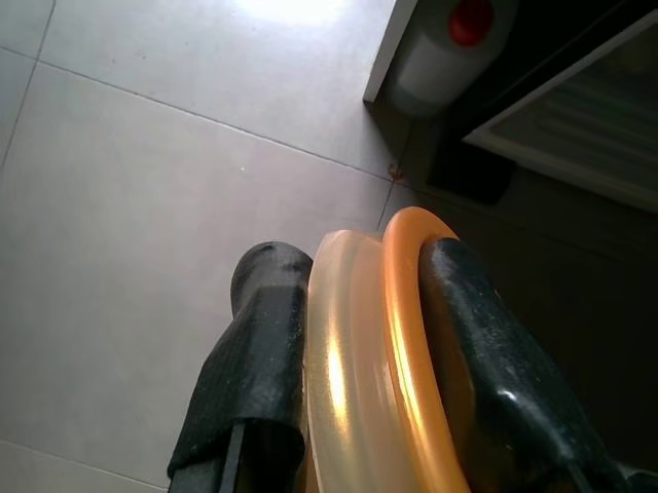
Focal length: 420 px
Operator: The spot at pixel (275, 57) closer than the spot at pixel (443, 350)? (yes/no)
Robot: No
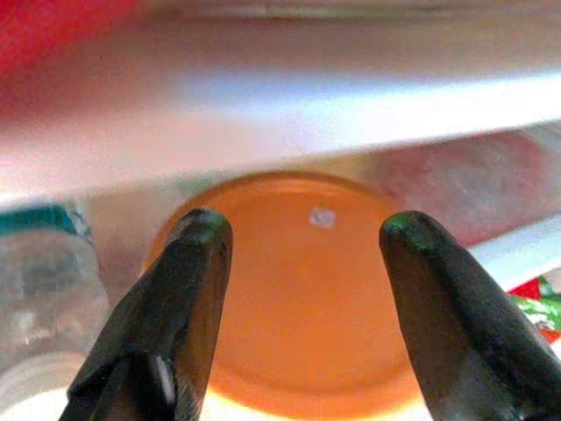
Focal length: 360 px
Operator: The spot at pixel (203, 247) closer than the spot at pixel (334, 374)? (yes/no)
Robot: Yes
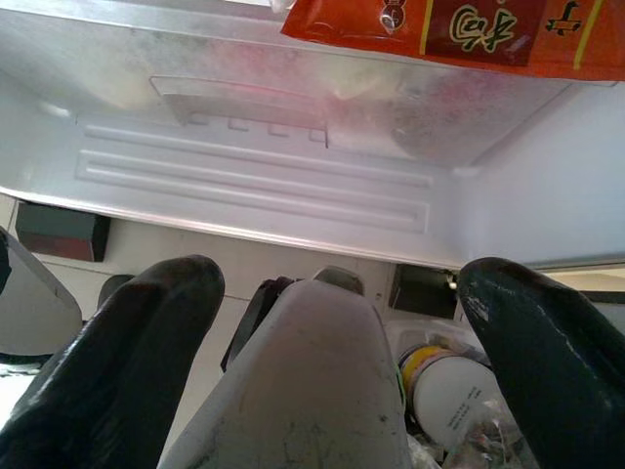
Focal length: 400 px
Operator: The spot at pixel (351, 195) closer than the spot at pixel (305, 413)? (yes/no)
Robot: No
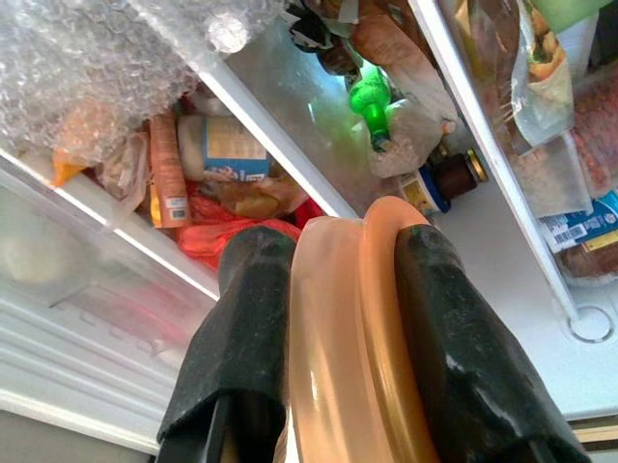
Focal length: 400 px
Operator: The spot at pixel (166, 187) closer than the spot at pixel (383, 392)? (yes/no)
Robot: No
